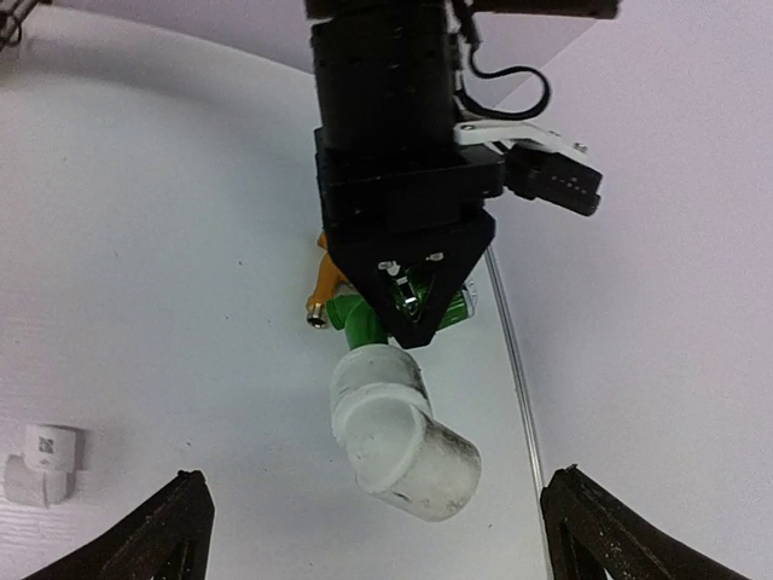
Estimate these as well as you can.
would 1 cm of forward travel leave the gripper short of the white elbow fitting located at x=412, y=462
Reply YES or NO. YES.
